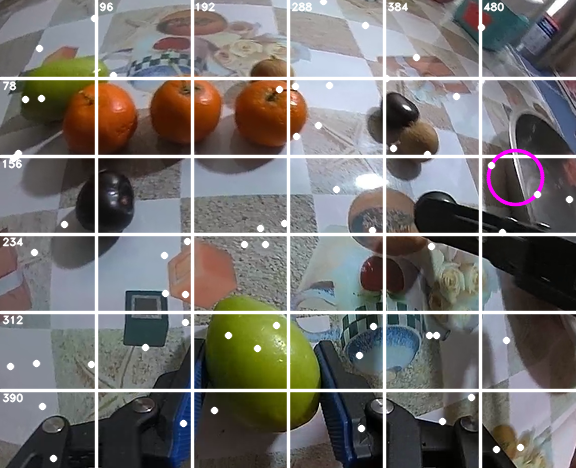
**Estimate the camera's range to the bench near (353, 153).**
7.0in

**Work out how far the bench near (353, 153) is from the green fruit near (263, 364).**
5.2in

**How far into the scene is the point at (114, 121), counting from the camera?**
4.8in

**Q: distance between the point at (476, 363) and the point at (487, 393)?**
1.0in

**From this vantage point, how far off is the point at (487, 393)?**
5.9in

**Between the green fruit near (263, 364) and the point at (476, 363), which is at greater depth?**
the point at (476, 363)

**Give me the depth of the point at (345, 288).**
5.8in

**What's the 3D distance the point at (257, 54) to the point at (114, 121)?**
4.5in

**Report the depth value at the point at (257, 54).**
7.4in

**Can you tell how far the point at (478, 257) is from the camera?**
7.0in

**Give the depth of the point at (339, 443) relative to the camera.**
2.6in

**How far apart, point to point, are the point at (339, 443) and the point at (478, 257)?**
6.5in

